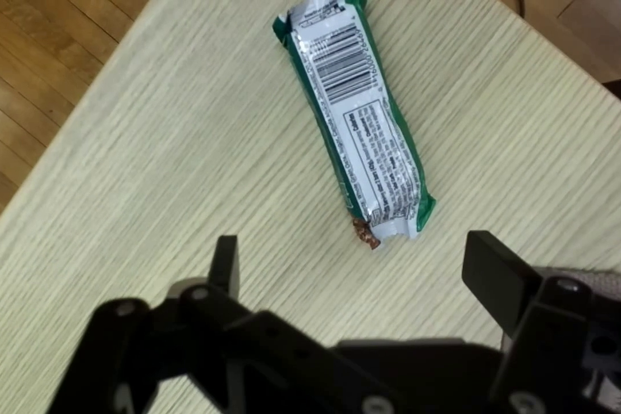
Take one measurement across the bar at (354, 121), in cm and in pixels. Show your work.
True size ~ 3.9 cm
Edge pixels: (322, 135), (396, 104)
Size in the image = sqrt((396 - 322)**2 + (135 - 104)**2) = 80 px
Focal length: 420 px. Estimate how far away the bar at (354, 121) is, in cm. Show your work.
Depth = focal length * true size / size in the image = 420 * 3.9 / 80 = 20.5 cm
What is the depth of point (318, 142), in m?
0.231
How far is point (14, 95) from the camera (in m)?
0.977
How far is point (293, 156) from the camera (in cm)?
23.2
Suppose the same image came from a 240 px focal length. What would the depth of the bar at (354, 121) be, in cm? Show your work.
Depth = focal length * true size / size in the image = 240 * 3.9 / 80 = 11.7 cm
